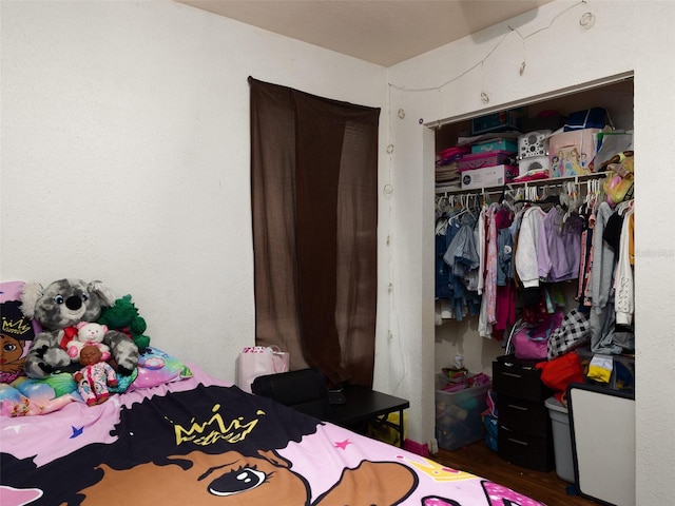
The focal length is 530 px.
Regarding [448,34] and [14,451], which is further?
[448,34]

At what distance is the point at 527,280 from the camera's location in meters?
3.35

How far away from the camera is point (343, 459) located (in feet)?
5.50

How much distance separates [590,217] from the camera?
3.17 metres

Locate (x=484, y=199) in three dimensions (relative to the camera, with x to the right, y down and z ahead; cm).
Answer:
(111, -40, 400)

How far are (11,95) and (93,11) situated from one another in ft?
1.90

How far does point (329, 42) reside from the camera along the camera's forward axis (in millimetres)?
3383

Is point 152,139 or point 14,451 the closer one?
point 14,451

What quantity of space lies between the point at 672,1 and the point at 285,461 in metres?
2.57

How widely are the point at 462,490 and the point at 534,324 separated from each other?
98.3 inches

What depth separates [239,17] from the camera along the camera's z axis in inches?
119

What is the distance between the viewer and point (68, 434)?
187 centimetres

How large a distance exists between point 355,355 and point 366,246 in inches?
29.5

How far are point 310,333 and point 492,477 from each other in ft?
4.70

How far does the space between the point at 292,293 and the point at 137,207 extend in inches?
42.0

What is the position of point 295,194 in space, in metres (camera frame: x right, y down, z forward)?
(-0.26, -0.36, 3.26)

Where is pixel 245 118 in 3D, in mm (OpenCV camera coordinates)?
(-536, -781, 3078)

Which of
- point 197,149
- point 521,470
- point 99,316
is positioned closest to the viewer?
point 99,316

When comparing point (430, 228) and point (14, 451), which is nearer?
point (14, 451)

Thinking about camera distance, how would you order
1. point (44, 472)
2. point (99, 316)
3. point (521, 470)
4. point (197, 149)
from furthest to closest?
point (521, 470), point (197, 149), point (99, 316), point (44, 472)

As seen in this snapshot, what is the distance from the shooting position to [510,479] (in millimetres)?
3262

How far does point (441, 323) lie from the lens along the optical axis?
13.3 ft

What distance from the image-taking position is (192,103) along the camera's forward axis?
2861 millimetres
